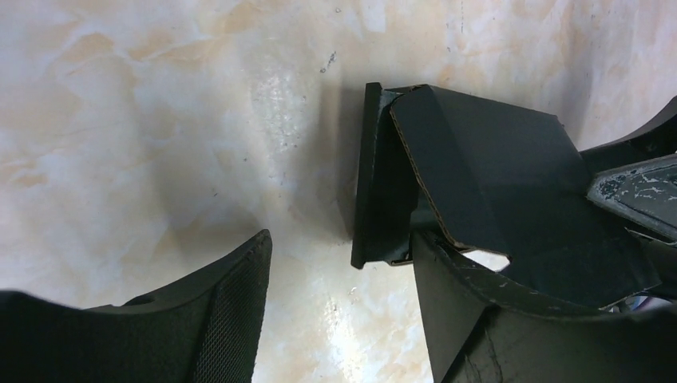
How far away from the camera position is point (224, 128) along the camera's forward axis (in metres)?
0.134

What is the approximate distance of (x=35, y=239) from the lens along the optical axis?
0.111 meters

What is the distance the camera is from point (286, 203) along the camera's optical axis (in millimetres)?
155

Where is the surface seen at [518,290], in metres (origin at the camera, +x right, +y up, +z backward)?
(0.044, -0.025, -0.087)

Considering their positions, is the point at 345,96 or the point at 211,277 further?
the point at 345,96

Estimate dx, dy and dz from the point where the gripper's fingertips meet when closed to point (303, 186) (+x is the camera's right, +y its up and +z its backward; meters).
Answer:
(-0.018, 0.022, -0.009)

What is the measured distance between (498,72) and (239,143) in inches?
6.50

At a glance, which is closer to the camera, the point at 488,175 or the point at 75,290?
the point at 75,290

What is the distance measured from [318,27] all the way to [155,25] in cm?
6.2

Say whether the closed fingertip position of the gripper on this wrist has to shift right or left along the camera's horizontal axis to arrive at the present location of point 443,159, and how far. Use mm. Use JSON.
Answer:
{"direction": "right", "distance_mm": 41}

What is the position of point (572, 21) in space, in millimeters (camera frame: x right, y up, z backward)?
(162, 121, -242)

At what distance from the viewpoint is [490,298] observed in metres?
0.079

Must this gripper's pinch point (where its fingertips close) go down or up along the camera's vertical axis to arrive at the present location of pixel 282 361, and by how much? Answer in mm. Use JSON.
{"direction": "down", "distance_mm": 67}

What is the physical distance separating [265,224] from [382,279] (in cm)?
8.2

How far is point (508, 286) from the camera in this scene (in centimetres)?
8.9

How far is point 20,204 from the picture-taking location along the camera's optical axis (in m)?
0.107

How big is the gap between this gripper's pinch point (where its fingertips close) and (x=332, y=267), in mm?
35

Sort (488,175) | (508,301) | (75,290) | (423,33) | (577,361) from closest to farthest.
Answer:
(577,361) → (508,301) → (75,290) → (488,175) → (423,33)

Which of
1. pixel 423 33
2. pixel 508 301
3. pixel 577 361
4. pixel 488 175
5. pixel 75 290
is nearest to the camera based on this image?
pixel 577 361

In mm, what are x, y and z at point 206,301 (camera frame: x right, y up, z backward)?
(-31, -24, -77)

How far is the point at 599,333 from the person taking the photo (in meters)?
0.043

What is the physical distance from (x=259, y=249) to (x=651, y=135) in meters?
0.263

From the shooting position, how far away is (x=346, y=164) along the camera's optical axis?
0.551ft

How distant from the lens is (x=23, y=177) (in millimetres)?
106

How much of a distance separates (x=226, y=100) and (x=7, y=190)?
7.3cm

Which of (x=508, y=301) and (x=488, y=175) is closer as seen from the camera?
(x=508, y=301)

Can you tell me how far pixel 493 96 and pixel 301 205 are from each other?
14.2cm
